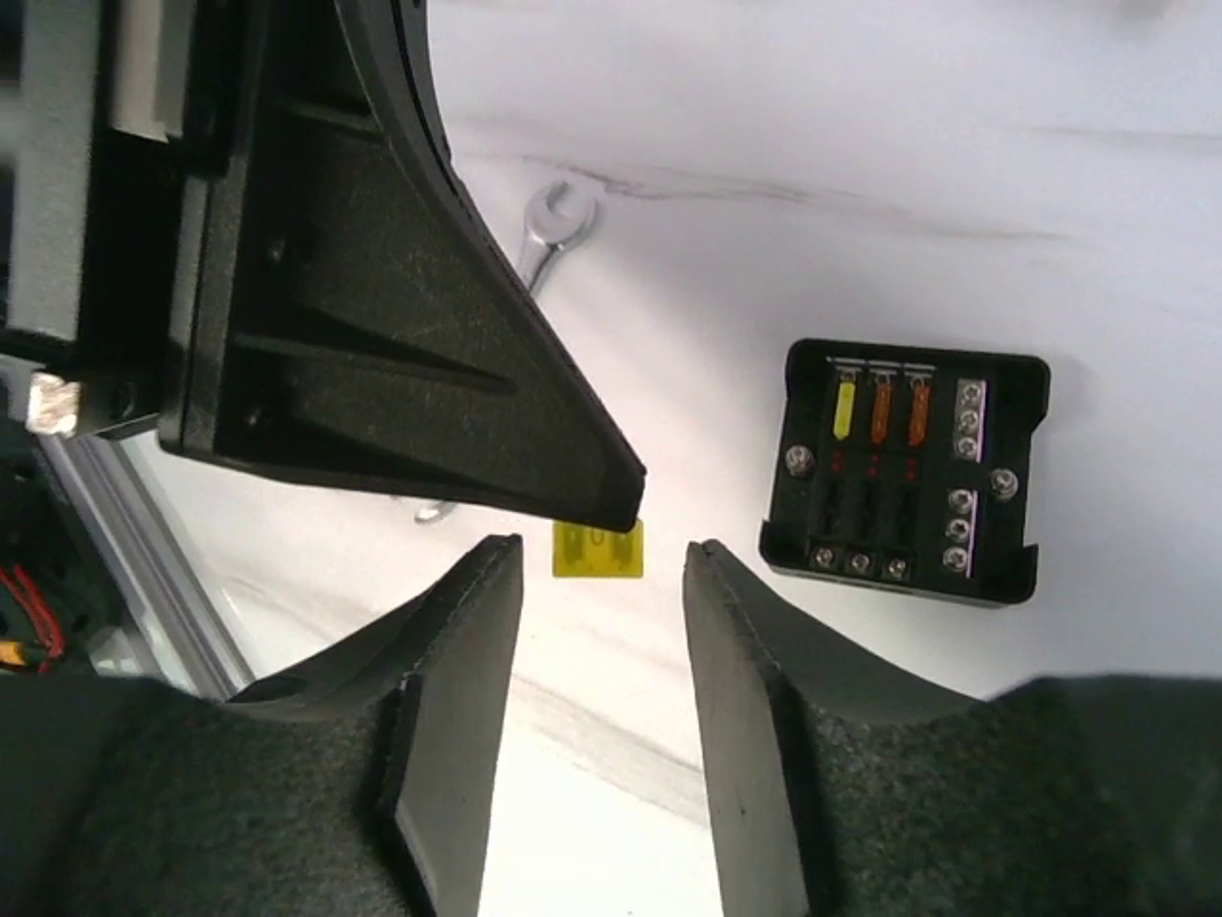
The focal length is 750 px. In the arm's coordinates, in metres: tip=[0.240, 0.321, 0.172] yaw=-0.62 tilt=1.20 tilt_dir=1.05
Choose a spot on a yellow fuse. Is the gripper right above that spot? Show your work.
Yellow fuse: pixel (842, 425)
Going straight down, the gripper lands at: (593, 558)
Offset right in the picture ≈ 0.056 m
Offset up in the picture ≈ 0.065 m
Picture right, in the arm's axes = (cos(yaw), sin(yaw)) = (cos(-0.62), sin(-0.62)) = (0.814, -0.581)
Picture up, in the arm's axes = (-sin(yaw), cos(yaw)) = (0.581, 0.814)
Move = offset right × picture right + offset up × picture up = 0.056 × (0.814, -0.581) + 0.065 × (0.581, 0.814) = (0.083, 0.020) m
New position = tip + move = (0.240, 0.321) + (0.083, 0.020) = (0.323, 0.341) m
Distance to move = √(0.083² + 0.020²) = 0.085 m
Lined up (within 0.02 m)? 0.085 ≥ 0.02, so no
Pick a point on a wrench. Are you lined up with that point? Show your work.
Wrench: pixel (548, 230)
Going straight down, the gripper lands at: (593, 558)
Offset right in the picture ≈ -0.066 m
Offset up in the picture ≈ 0.186 m
Picture right, in the arm's axes = (cos(yaw), sin(yaw)) = (cos(-0.62), sin(-0.62)) = (0.814, -0.581)
Picture up, in the arm's axes = (-sin(yaw), cos(yaw)) = (0.581, 0.814)
Move = offset right × picture right + offset up × picture up = -0.066 × (0.814, -0.581) + 0.186 × (0.581, 0.814) = (0.054, 0.190) m
New position = tip + move = (0.240, 0.321) + (0.054, 0.190) = (0.294, 0.511) m
Distance to move = √(0.054² + 0.190²) = 0.198 m
Lined up (within 0.02 m)? 0.198 ≥ 0.02, so no
